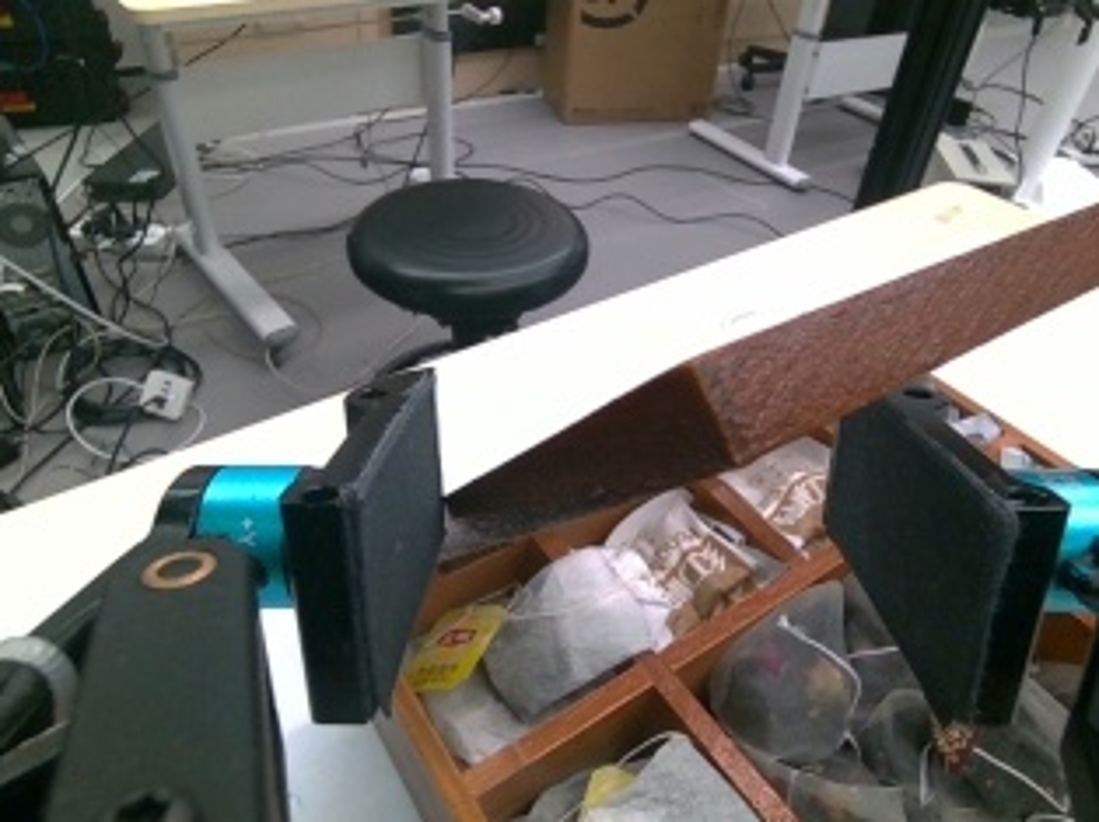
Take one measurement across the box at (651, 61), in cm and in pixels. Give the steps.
Physical size ≈ 56.8 cm
Edges: (544, 61), (715, 61)
Size in the image = 715 - 544 = 171 px
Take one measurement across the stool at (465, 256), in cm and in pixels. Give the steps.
Physical size ≈ 29.3 cm
Edges: (369, 290), (574, 219)
Size in the image = √((574 - 369)² + (290 - 219)²) = 217 px
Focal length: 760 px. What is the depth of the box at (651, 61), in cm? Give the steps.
Distance from the camera = focal length × physical size / size in the image = 760 × 56.8 / 171 = 252.4 cm
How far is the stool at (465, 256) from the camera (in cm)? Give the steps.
Distance from the camera = focal length × physical size / size in the image = 760 × 29.3 / 217 = 102.6 cm
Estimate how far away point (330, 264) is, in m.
1.772
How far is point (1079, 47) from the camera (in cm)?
169.5
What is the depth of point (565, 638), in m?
0.219
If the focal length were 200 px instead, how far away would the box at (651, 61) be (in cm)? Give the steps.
Distance from the camera = focal length × physical size / size in the image = 200 × 56.8 / 171 = 66.4 cm
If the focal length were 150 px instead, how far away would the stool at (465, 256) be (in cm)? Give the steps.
Distance from the camera = focal length × physical size / size in the image = 150 × 29.3 / 217 = 20.3 cm
